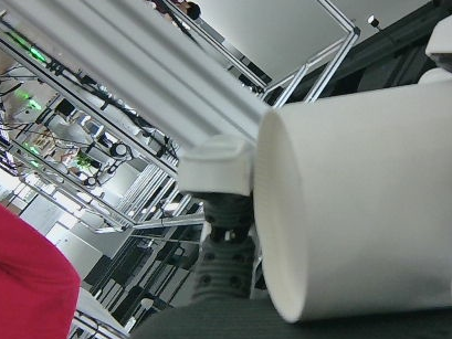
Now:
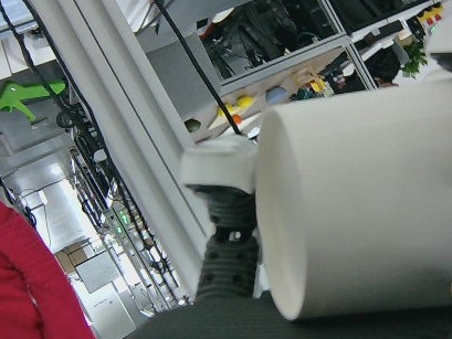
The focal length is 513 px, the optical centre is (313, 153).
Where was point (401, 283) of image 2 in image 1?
moved
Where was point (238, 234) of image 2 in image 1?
moved
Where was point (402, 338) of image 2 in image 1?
on the gripper
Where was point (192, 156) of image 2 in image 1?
moved
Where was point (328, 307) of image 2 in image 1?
moved
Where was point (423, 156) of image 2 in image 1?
moved
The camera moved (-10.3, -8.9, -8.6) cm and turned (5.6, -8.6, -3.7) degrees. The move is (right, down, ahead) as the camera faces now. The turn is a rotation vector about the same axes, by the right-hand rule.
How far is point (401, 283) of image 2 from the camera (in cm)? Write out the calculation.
In image 1: it moved, so can't triangulate
Depth ≈ 10.2 cm
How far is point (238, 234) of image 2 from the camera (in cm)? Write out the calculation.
In image 1: it moved, so can't triangulate
Depth ≈ 15.7 cm
